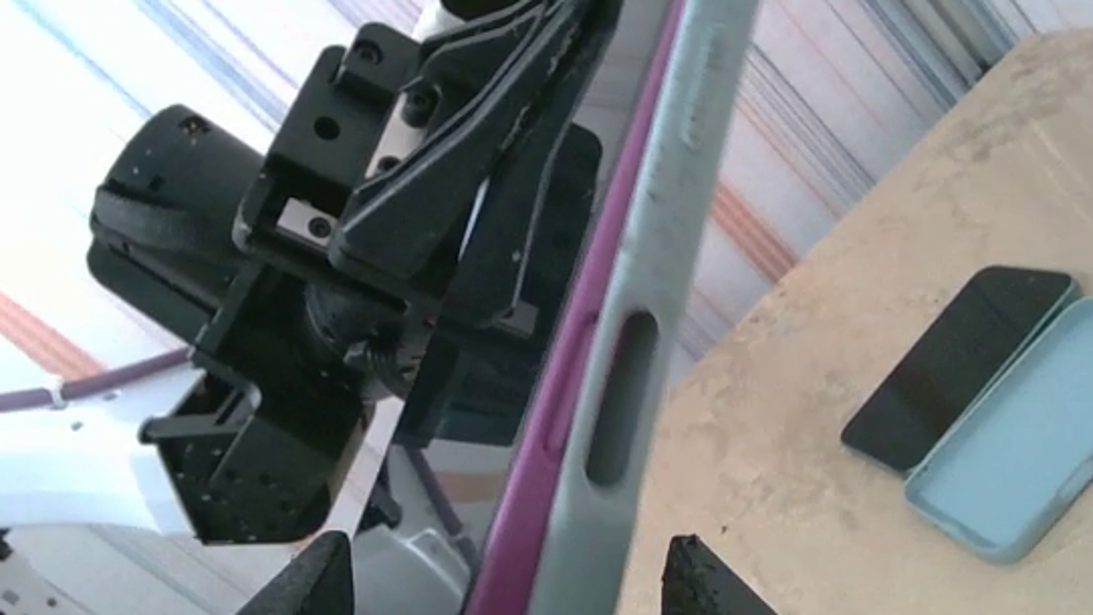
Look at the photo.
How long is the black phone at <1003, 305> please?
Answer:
148 mm
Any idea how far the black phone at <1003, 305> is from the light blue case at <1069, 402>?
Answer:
89 mm
